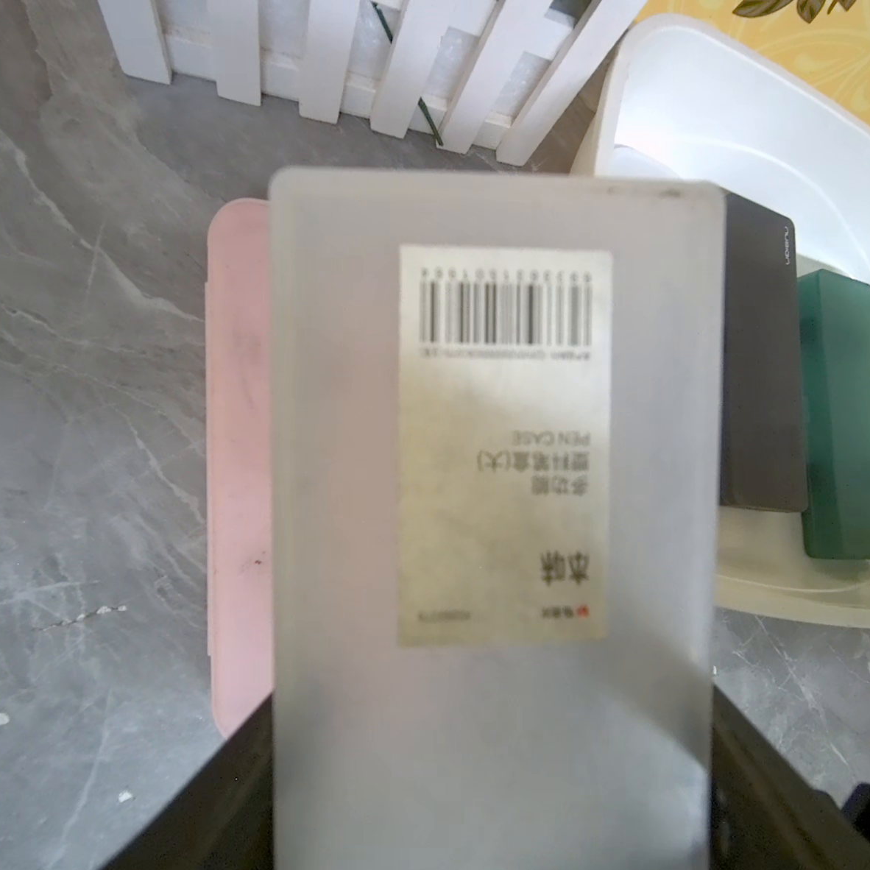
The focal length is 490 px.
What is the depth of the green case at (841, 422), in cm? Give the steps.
Physical span ≈ 19.2 cm
Edges: (828, 271), (854, 559)
Apparent span = sqrt((854 - 828)^2 + (559 - 271)^2) = 289 px
Distance from the camera = focal length * physical span / apparent span = 490 * 19.2 / 289 = 32.6 cm
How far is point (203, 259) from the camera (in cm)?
22.1
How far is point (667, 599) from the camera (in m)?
0.077
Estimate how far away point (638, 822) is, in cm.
7.9
